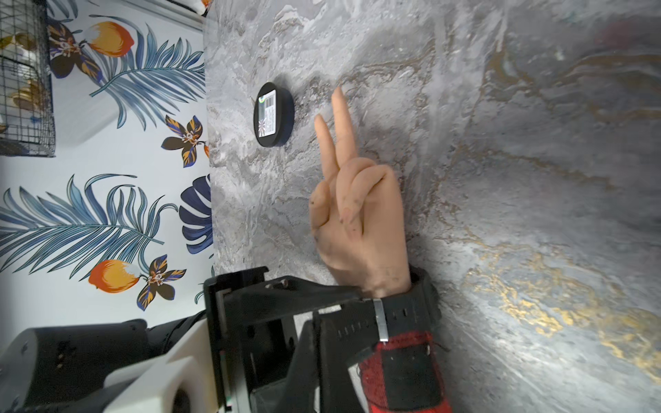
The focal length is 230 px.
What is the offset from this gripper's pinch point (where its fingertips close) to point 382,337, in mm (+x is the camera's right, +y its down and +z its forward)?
(40, 32, 56)

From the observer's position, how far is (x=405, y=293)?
0.160m

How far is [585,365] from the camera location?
12.3 centimetres

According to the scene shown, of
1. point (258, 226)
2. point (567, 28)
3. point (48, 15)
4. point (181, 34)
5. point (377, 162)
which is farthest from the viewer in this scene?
point (181, 34)

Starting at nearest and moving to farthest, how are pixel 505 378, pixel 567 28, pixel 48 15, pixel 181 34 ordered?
pixel 567 28, pixel 505 378, pixel 48 15, pixel 181 34

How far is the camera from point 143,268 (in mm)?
569

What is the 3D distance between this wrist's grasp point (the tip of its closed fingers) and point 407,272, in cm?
9.7

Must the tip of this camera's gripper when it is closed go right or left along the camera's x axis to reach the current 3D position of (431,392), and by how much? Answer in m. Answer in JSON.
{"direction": "right", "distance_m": 0.070}

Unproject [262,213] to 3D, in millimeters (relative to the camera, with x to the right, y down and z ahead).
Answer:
(-100, 18, 395)

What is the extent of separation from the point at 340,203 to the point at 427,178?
7.2 cm

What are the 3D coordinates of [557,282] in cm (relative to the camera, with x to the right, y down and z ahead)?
(13.3, 4.2, 12.9)

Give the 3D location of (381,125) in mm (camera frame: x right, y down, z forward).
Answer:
(56, -65, 211)

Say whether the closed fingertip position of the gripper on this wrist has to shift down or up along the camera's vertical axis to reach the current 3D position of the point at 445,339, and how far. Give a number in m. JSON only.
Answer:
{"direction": "down", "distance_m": 0.047}

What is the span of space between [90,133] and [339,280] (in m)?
0.647

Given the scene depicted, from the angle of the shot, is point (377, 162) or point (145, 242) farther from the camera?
point (145, 242)

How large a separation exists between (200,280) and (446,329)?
65.8 cm

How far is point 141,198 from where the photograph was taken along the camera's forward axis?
0.568 meters

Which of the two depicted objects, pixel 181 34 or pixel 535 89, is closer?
pixel 535 89

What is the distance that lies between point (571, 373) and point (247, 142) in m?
0.447

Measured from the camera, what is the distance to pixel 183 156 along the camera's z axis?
2.043 feet

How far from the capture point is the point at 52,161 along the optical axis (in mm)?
473

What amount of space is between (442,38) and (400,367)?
21.7 centimetres

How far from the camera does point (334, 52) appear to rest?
25.2 centimetres

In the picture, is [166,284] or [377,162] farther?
[166,284]

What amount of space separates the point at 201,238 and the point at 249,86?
0.430 m

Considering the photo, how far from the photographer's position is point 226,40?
19.18 inches

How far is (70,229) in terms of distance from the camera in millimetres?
490
